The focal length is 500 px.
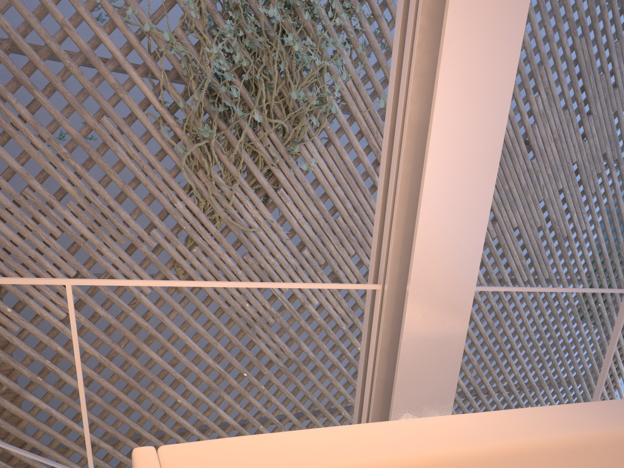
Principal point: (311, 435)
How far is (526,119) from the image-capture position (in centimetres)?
277

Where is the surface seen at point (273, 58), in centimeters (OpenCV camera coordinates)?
(-16, -155, 207)

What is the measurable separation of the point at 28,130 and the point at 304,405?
288 cm

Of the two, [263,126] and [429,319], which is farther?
[263,126]

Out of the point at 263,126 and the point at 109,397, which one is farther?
the point at 109,397

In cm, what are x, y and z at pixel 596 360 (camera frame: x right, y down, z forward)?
(232, -61, 408)

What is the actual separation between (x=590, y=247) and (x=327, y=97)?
7.88 ft

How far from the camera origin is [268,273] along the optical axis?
2.41 metres

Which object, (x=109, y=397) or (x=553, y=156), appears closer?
(x=553, y=156)

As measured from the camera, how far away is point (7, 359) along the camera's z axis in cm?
203

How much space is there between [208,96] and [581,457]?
6.92ft

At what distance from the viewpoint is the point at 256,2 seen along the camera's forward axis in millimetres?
1965

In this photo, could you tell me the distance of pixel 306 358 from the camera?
2776 mm

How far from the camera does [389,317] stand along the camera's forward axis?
1.01 m

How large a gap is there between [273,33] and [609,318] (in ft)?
10.6

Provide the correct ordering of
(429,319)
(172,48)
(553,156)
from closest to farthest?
(429,319) → (172,48) → (553,156)

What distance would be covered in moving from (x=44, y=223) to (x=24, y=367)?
22.6 inches

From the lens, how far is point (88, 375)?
2.20 meters

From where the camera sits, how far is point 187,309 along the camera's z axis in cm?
368

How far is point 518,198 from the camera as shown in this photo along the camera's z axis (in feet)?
9.72

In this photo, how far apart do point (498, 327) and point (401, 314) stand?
2.65 metres

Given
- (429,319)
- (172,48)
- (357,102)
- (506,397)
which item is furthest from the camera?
(506,397)

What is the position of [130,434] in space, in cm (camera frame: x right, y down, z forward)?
(-89, -1, 245)
